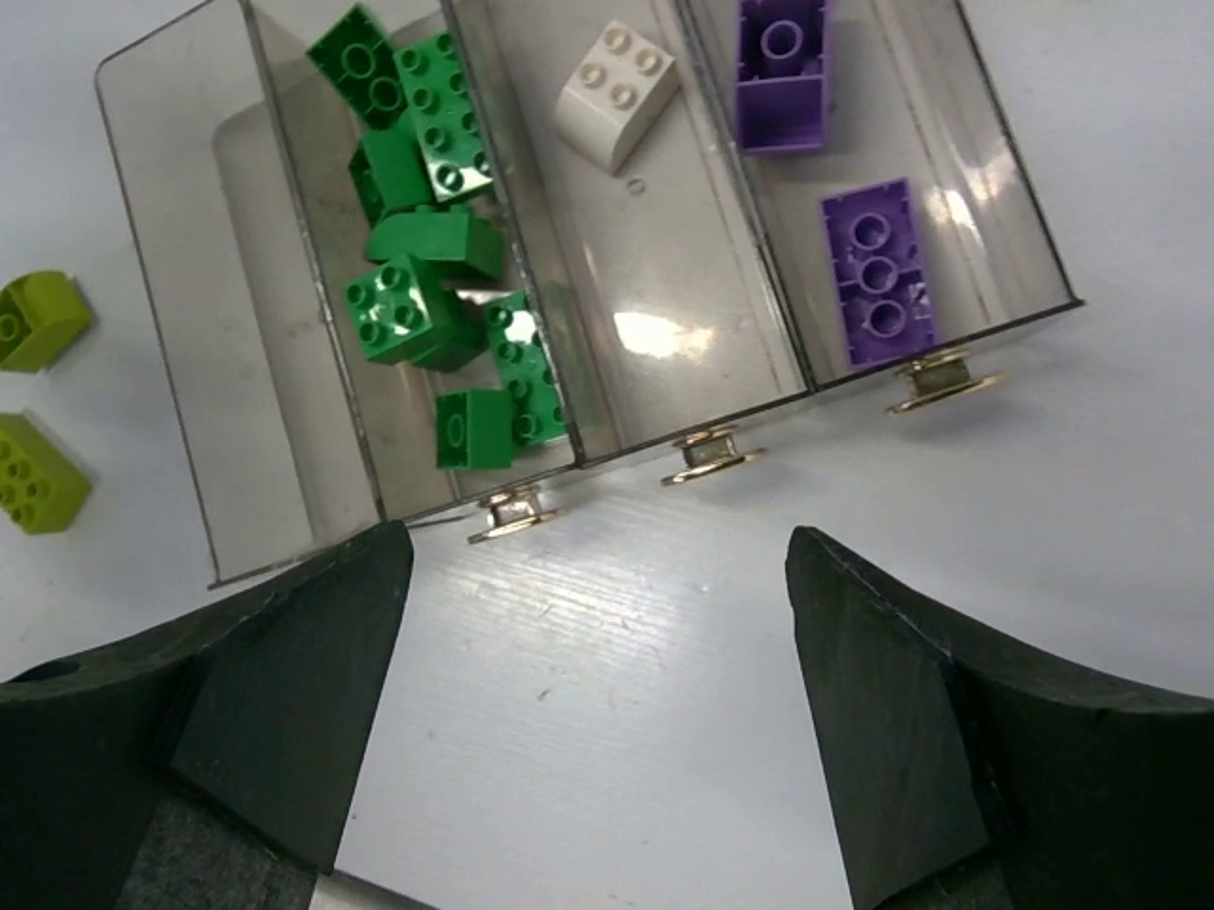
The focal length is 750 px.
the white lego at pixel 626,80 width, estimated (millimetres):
35
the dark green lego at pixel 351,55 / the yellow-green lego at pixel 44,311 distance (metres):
0.208
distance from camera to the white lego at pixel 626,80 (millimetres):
290
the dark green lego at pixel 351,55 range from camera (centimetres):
31.3
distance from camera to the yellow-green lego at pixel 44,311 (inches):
14.5
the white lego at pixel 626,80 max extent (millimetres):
50
